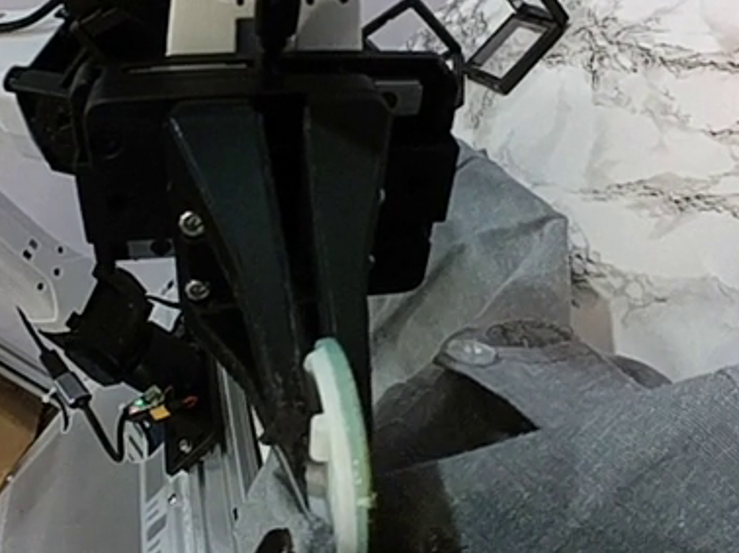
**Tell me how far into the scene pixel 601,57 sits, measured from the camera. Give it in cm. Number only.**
42.4

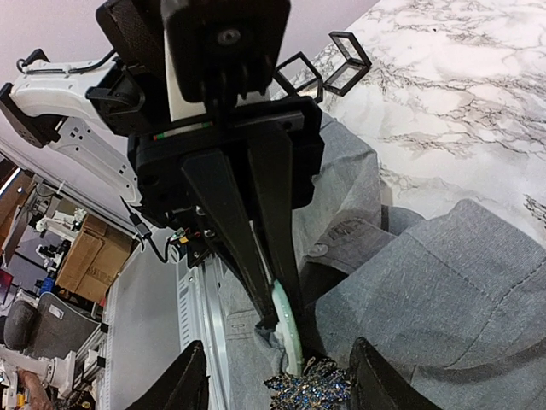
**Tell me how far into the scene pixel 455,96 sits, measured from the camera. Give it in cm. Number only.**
29.2

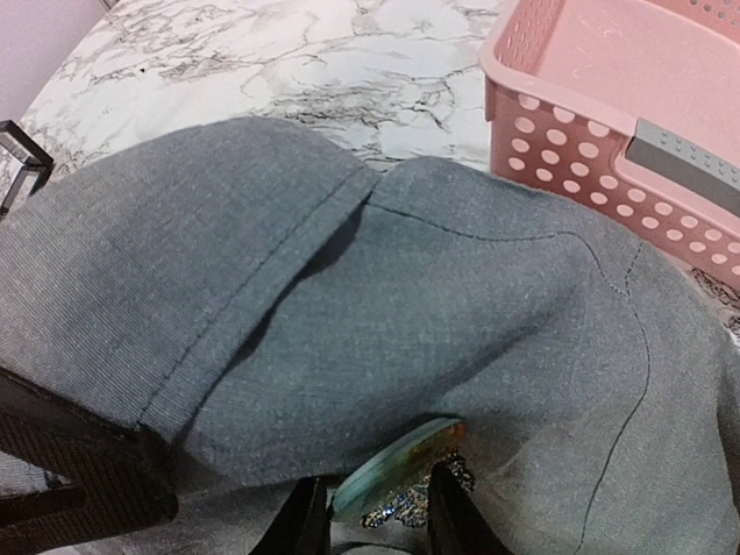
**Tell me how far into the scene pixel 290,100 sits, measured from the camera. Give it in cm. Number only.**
25.7

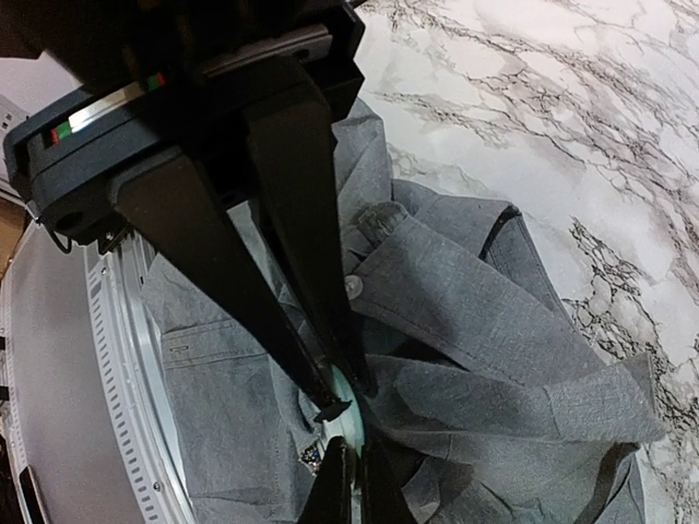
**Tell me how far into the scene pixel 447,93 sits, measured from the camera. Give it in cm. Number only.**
28.6

